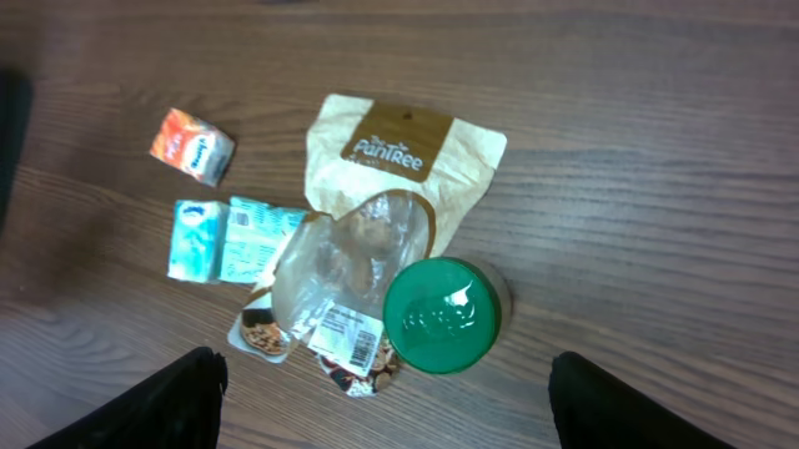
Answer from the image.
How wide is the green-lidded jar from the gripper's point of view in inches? ~2.6 in.
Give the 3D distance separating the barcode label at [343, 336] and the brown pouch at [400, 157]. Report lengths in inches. ~5.2 in.
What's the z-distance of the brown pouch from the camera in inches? ~11.6 in.
